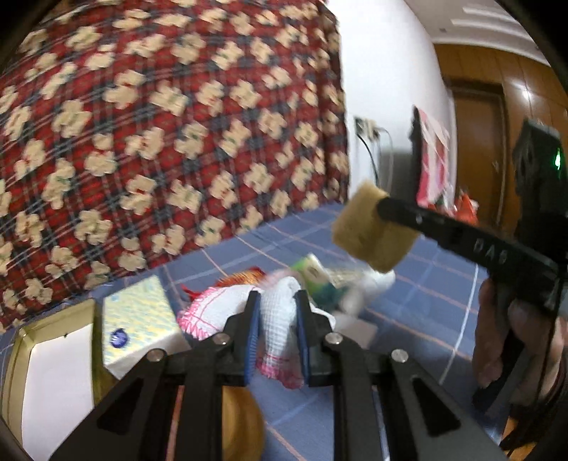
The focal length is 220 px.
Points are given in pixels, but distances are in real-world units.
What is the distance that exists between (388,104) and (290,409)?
3.804 ft

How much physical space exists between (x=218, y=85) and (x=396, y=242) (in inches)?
17.80

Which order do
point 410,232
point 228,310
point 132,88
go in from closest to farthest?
1. point 228,310
2. point 410,232
3. point 132,88

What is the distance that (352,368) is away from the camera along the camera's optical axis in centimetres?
6.1

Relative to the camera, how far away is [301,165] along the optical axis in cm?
57.9

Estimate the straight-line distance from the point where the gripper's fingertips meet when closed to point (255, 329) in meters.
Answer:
0.039

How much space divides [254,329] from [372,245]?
0.119 m

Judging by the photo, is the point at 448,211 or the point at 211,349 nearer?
the point at 211,349

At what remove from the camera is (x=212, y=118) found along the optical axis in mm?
387

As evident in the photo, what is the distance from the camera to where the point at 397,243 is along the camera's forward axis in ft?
0.507

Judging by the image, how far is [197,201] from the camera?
0.433 meters

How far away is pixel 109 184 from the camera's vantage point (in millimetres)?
290

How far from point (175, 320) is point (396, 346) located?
0.234 metres

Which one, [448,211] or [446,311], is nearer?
[446,311]

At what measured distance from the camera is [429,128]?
720mm

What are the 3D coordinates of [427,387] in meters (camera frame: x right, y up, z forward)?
(0.049, -0.048, 0.047)

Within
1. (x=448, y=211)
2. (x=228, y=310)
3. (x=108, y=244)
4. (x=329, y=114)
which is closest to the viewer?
(x=228, y=310)

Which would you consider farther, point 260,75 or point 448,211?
point 448,211

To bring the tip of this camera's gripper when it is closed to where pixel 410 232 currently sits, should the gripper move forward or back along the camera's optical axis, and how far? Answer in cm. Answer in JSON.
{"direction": "forward", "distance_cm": 1.9}

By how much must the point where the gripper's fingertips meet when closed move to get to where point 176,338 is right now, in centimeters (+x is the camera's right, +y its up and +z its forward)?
(-9.7, -5.7, 4.6)

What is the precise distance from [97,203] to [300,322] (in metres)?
0.396

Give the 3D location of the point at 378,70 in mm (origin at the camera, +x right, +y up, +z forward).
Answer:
(470, 807, 690)

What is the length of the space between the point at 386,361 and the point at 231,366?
0.193ft

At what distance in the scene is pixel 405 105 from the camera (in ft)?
2.889

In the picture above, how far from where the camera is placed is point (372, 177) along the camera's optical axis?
82.8 cm

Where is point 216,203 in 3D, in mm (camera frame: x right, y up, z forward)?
(-136, 88, 465)

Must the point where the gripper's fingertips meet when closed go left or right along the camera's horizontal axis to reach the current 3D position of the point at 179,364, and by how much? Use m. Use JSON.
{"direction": "left", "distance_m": 0.038}
